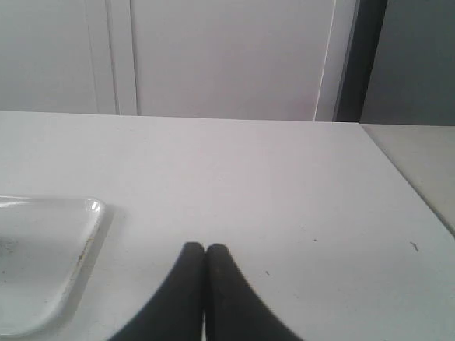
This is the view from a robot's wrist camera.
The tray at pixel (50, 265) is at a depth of 37.6 centimetres.
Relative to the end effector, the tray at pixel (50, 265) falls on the left.
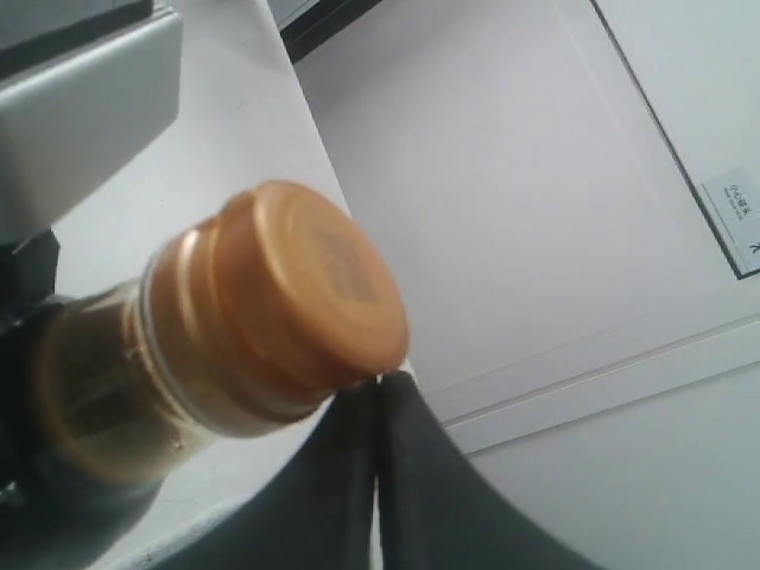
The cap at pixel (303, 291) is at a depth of 9.2 centimetres.
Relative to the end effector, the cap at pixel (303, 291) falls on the left.
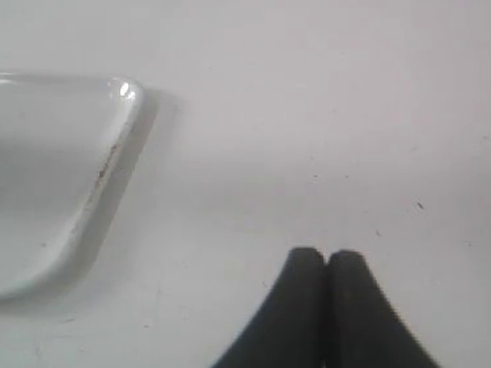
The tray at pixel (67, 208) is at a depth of 35.5 centimetres.
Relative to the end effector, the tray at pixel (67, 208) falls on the left.
